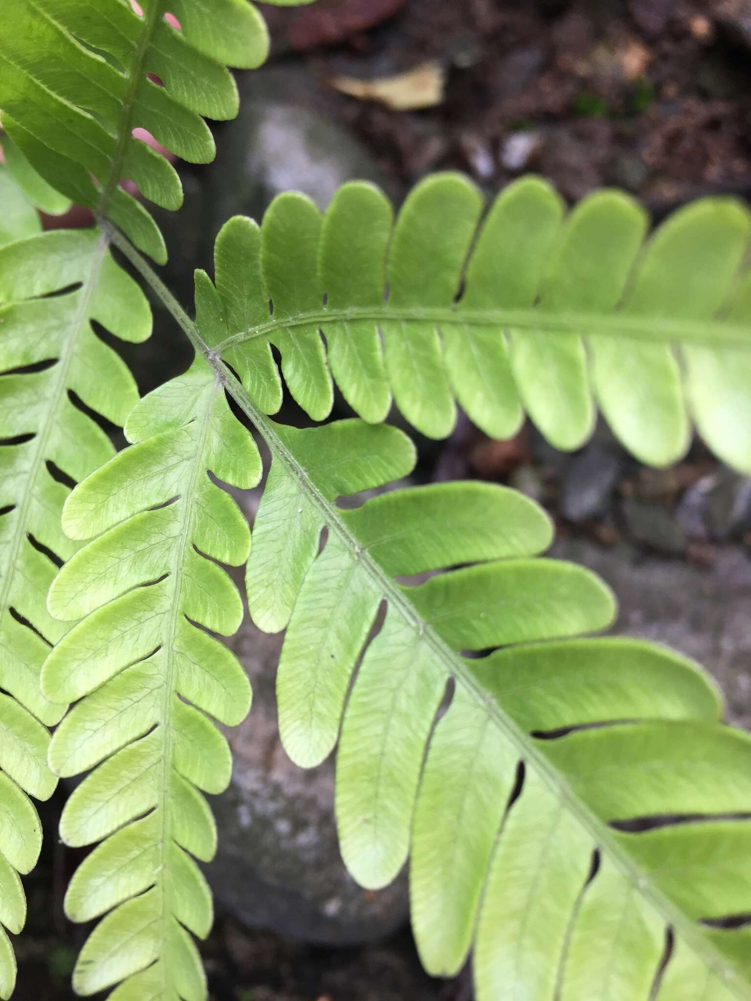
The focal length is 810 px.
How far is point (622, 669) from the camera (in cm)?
10.4
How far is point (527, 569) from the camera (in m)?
0.11
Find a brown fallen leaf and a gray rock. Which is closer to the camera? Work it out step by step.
Brown fallen leaf: pixel (399, 87), depth: about 23.1 cm
Gray rock: pixel (287, 833), depth: about 17.9 cm
Comparison: 17.9 < 23.1
Answer: gray rock
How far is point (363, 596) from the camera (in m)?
0.12
